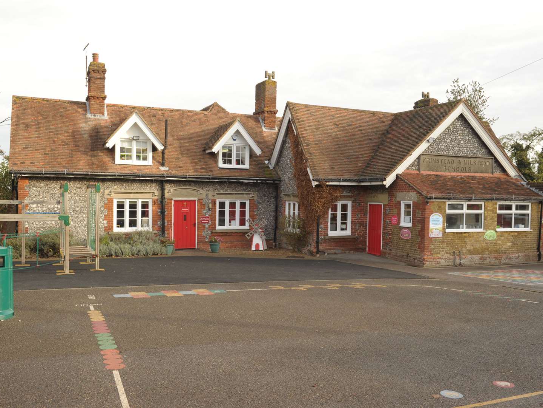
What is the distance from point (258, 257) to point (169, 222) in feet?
14.8

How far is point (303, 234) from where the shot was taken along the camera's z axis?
70.5 ft

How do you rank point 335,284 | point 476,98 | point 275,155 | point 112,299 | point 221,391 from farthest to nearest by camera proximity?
point 476,98
point 275,155
point 335,284
point 112,299
point 221,391

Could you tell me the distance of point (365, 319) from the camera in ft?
31.7

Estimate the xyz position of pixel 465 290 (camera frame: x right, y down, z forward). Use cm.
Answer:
(523, 233, 1340)

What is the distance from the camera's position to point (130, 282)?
13.4 meters

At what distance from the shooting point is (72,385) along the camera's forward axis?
6033 millimetres

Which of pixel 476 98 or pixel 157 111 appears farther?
pixel 476 98

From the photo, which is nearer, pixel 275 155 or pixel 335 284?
pixel 335 284

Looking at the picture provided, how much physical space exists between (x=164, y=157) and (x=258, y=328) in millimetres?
15003

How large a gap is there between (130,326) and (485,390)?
5.73 metres

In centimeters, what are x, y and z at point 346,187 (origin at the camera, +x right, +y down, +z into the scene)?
(327, -70, 2158)

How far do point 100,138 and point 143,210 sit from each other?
12.8 ft

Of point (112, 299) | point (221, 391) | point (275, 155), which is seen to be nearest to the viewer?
point (221, 391)

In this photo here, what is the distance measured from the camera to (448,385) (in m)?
6.36

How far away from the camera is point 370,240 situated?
71.1 ft

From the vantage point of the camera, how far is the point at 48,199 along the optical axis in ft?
65.8

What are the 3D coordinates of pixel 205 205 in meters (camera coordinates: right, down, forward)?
(-3.01, 0.06, 22.75)

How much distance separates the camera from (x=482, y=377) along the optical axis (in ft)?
21.9

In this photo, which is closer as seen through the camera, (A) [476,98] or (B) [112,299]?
(B) [112,299]

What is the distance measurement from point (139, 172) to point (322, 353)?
15.7 meters

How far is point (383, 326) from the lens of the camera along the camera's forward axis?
361 inches

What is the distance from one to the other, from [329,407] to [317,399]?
0.22 meters
